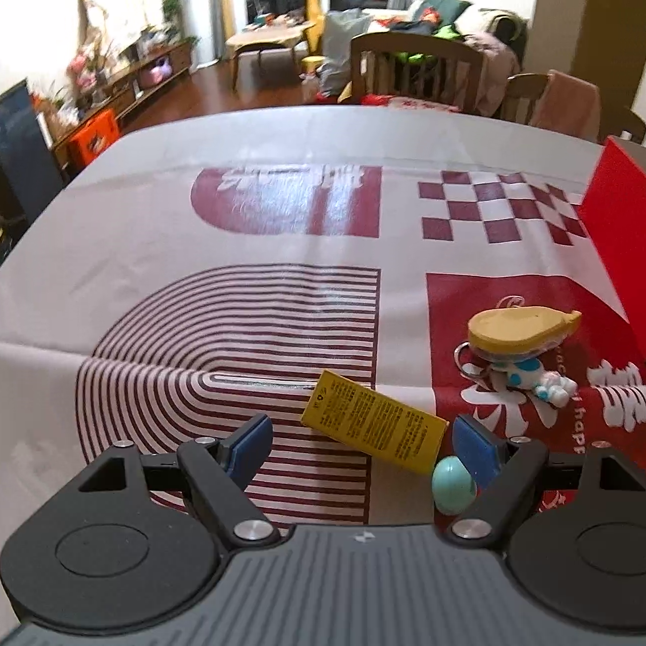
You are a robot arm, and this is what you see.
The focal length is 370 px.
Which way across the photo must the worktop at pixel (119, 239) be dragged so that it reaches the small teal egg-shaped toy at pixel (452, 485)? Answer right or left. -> right
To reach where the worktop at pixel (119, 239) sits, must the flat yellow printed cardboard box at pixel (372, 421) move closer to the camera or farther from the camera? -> farther
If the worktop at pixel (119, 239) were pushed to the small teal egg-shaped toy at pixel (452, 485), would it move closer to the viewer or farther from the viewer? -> closer
